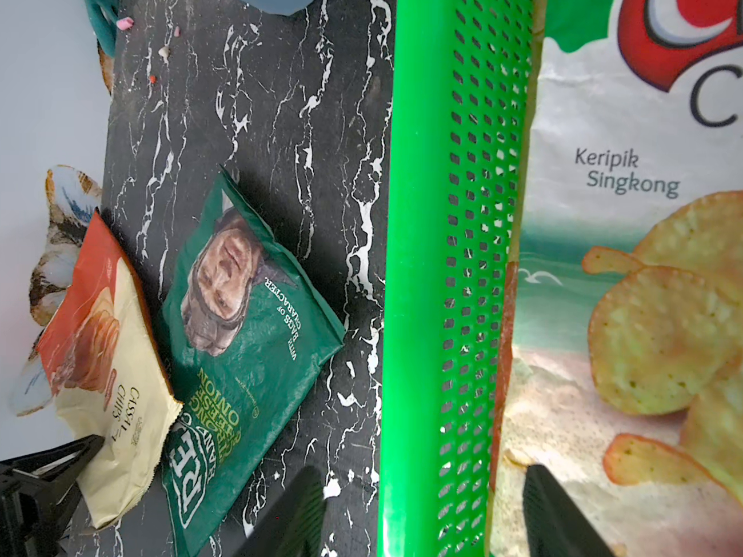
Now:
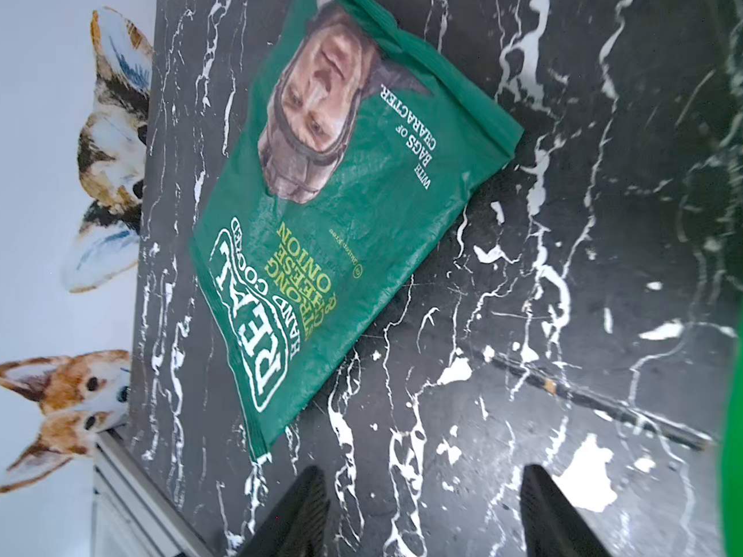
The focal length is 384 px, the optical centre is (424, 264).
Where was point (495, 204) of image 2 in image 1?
[349, 363]
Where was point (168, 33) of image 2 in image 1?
[114, 191]
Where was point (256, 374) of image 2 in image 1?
[183, 493]
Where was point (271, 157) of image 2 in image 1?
[190, 318]
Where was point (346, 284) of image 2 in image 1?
[248, 421]
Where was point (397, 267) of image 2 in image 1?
[278, 415]
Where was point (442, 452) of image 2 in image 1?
[324, 555]
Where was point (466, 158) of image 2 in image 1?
[316, 342]
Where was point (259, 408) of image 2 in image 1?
[184, 524]
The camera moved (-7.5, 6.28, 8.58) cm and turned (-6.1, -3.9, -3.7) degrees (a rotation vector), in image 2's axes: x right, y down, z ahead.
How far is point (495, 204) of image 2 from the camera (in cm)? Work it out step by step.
Match in image 1: (349, 363)
Lens distortion: small
Corrected for the turn = (349, 363) rotated by (6.1, 3.9, 3.7) degrees = (372, 316)
Shift in x = 372 - 495 = -123 px
Pixels from centre = 372 - 424 = -52 px
Depth = (focal length * move right - pixels from centre * move ahead) / shift = (384 * (-7.5) - (-52) * 8.58) / (-123) = (-2880 - (-446.16)) / (-123) = -2433.84 / (-123) = 19.8 cm
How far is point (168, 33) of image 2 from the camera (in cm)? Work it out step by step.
Match in image 1: (114, 191)
Lens distortion: small, but non-square pixels can throw off triangulation
Estimated depth ≈ 37.9 cm
